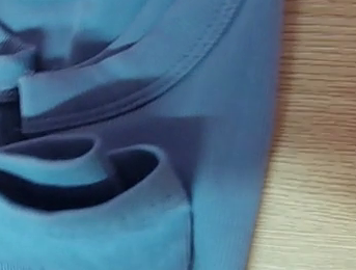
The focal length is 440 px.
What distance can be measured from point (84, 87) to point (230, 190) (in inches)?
2.40

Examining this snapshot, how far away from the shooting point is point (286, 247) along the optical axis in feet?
0.46

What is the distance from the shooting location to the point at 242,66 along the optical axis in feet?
0.44

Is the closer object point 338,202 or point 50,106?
point 338,202

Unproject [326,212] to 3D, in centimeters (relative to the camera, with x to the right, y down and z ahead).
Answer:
(4.8, 2.4, 13.3)

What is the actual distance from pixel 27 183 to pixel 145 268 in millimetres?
54

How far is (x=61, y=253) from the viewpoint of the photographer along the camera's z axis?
0.15 meters

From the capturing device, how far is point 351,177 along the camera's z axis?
13.0cm

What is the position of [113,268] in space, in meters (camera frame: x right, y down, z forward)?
(-0.022, 0.047, 0.149)

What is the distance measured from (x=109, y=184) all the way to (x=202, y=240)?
1.43 inches

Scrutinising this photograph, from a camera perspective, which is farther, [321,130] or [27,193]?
[27,193]

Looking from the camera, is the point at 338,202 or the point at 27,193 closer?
the point at 338,202

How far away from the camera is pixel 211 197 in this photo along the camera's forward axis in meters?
0.14

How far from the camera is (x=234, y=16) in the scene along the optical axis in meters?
0.13

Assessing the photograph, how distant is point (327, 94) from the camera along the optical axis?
5.19 inches

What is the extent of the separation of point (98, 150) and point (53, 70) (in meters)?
0.04

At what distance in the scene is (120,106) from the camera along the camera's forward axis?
14.9 cm

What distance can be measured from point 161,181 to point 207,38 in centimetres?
4.7

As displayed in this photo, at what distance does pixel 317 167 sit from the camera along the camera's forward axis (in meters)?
0.13

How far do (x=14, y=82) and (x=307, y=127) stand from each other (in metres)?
0.11

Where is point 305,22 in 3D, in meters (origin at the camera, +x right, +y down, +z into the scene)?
(0.042, -0.036, 0.133)
